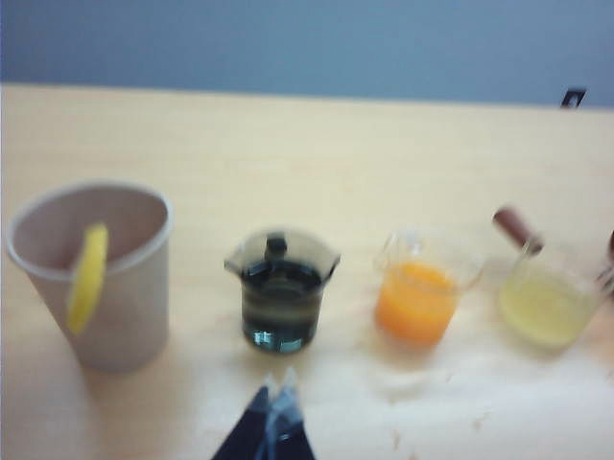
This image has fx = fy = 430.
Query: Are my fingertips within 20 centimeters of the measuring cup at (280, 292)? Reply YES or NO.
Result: YES
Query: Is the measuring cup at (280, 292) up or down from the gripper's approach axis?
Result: down
